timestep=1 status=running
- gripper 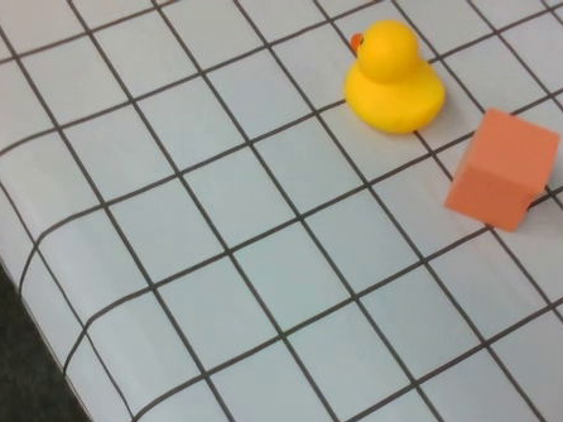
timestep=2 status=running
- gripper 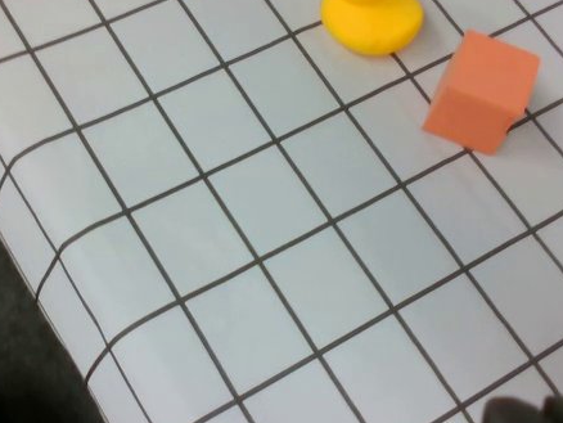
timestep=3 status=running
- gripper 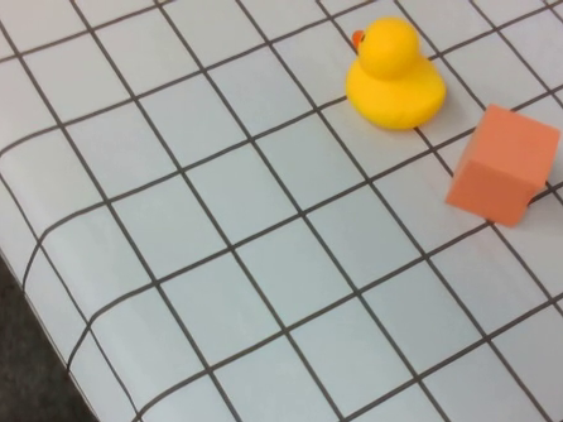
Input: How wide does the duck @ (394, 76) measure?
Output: About 42 mm across.
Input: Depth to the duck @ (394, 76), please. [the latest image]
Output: Roughly 378 mm.
